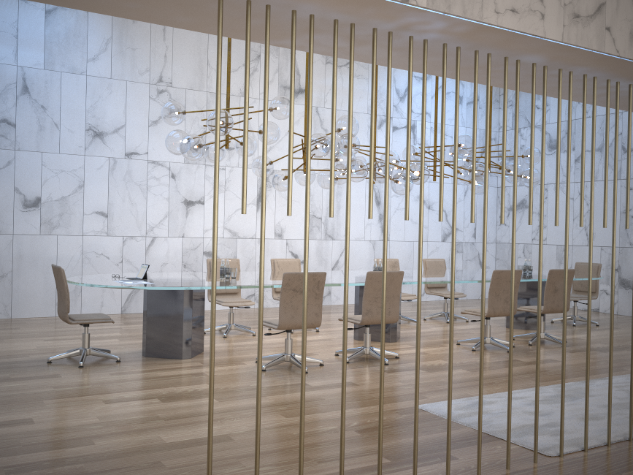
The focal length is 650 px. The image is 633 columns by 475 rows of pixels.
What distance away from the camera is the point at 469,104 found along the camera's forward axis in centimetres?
1420

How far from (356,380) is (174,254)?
550 centimetres

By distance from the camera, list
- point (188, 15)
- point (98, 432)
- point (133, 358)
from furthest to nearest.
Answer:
point (133, 358) > point (98, 432) > point (188, 15)

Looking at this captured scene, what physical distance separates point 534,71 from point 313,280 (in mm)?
3194

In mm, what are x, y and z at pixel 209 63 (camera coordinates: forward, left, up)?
(11054, 1832, 2977)

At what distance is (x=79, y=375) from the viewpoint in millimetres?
5988

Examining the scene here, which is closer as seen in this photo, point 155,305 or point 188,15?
point 188,15

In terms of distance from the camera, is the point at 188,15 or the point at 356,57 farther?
the point at 356,57

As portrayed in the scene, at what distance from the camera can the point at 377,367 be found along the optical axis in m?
6.74

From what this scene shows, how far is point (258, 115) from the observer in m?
11.6

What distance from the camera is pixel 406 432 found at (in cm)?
457

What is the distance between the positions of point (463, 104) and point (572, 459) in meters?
11.0

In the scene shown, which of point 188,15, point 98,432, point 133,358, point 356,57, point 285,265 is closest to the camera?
point 188,15

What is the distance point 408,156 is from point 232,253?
321 inches

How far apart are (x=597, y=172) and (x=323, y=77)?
218 inches

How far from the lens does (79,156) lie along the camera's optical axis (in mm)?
9971

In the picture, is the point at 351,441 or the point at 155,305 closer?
the point at 351,441

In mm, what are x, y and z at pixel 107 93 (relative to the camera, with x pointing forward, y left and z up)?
(10171, 3312, 2287)

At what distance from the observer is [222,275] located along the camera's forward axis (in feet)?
24.4

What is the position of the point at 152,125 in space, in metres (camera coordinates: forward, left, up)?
(10.56, 2.69, 1.84)

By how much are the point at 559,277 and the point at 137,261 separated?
6379 millimetres

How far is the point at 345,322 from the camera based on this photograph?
10.8 ft

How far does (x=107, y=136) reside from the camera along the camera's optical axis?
1018 centimetres
